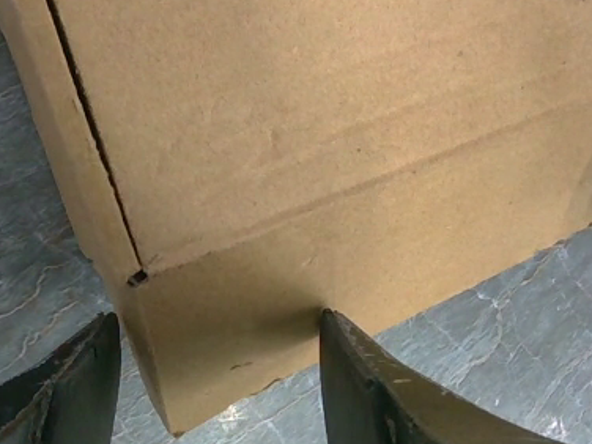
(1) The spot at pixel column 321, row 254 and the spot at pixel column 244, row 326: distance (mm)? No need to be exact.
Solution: ~23 mm
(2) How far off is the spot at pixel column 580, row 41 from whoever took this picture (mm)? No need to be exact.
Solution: Estimated at 160 mm.
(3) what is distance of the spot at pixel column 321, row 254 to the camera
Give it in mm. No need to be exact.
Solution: 138 mm.
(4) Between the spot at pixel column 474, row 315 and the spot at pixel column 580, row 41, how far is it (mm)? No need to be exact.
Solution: About 102 mm, straight-line.
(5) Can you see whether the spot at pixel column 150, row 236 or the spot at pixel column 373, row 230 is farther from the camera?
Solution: The more distant is the spot at pixel column 373, row 230.
